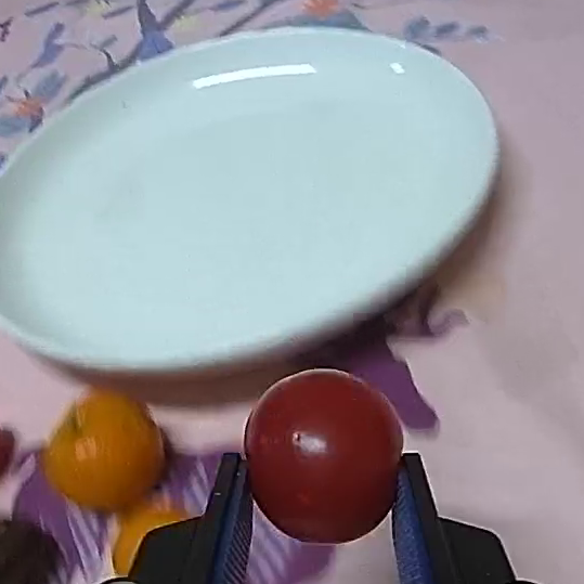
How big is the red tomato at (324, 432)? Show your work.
Real size ≈ 3.3 cm
Edge pixels: (324, 370), (324, 546)
Size in the image = 546 - 370 = 176 px
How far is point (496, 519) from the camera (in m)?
0.20
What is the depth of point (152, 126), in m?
0.38
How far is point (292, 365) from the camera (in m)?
0.25
